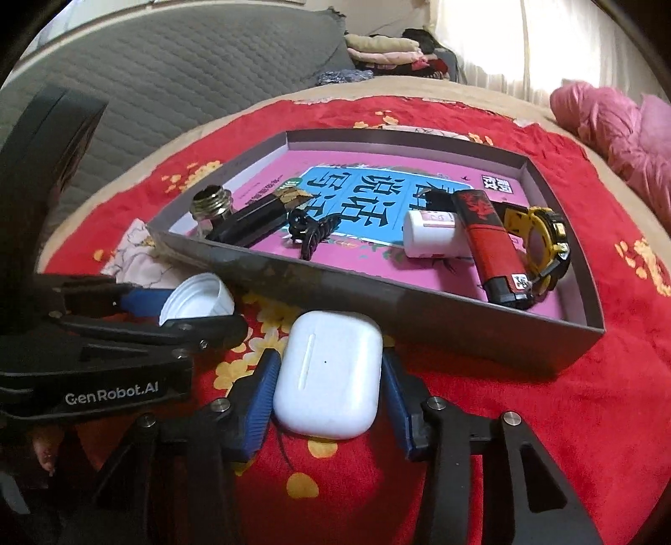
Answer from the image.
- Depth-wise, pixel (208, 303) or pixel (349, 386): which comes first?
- Pixel (349, 386)
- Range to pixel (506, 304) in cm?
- Roughly 8.6 cm
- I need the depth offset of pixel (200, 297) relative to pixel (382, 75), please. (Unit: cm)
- Roughly -109.9 cm
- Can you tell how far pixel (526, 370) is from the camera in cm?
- Roughly 9.6 cm
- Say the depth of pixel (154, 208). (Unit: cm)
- Roughly 25.8 cm
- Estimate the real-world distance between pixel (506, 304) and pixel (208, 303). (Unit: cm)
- Roughly 16.2 cm
